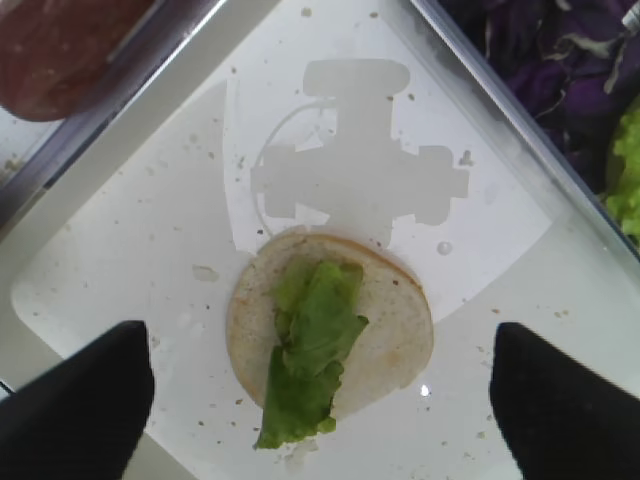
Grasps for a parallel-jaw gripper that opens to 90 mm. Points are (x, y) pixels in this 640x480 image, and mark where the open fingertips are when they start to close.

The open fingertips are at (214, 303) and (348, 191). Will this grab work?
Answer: No

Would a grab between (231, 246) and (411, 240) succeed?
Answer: No

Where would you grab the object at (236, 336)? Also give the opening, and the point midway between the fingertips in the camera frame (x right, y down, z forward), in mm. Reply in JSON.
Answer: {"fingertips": [[219, 378], [382, 421]], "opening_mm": 75, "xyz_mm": [-10, 78, 218]}

